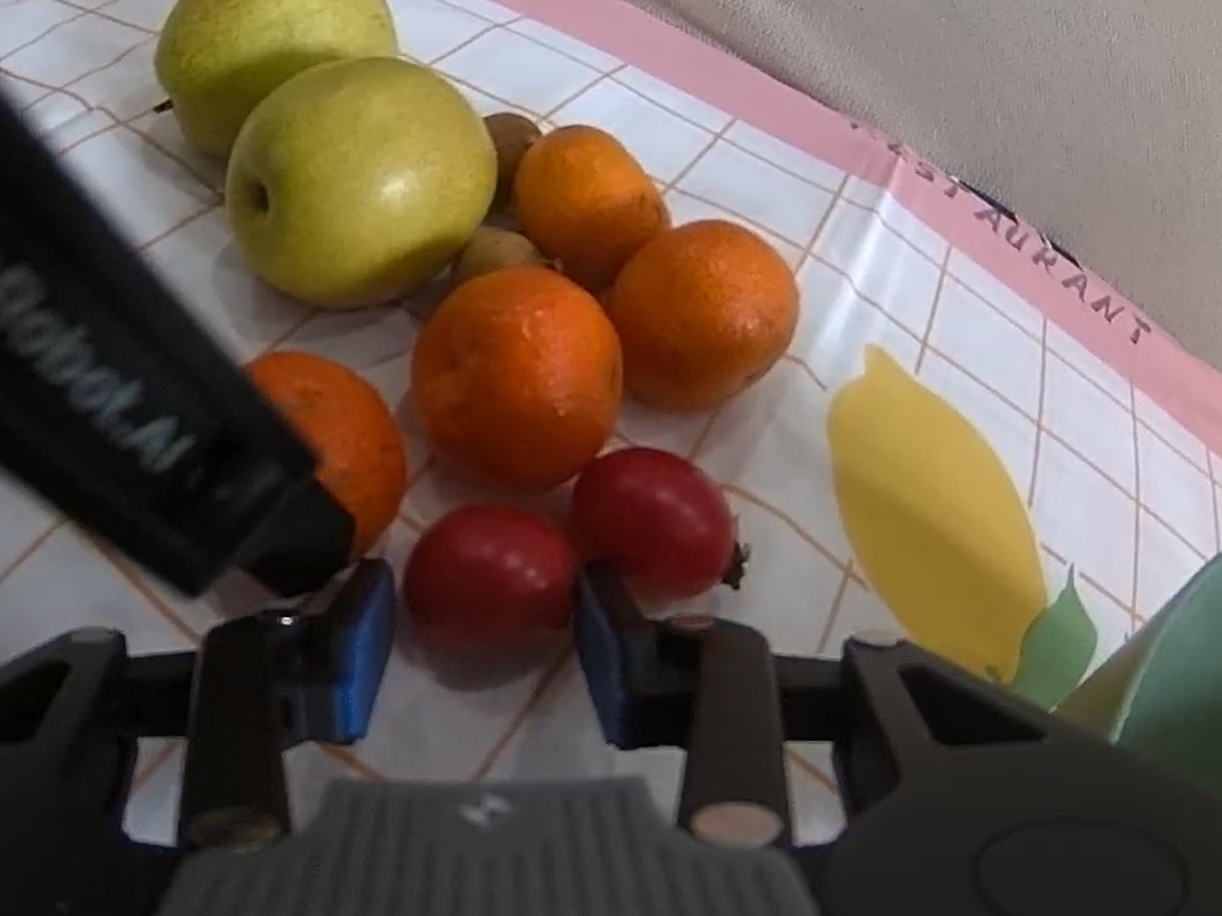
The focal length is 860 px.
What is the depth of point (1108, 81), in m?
0.325
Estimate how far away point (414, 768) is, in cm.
14.8
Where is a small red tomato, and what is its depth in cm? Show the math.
Pixel: (487, 582)
Endpoints: (482, 651), (497, 505)
Span in the image = √((497 - 482)² + (651 - 505)²) = 147 px
Physical span ≈ 2.6 cm
Depth = focal length · physical span / span in the image = 860 · 2.6 / 147 = 15.2 cm
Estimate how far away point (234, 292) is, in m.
0.215
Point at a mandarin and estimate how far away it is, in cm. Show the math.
Pixel: (519, 370)
Endpoints: (466, 469), (572, 283)
Span in the image = √((572 - 466)² + (469 - 283)²) = 214 px
Physical span ≈ 4.4 cm
Depth = focal length · physical span / span in the image = 860 · 4.4 / 214 = 17.7 cm
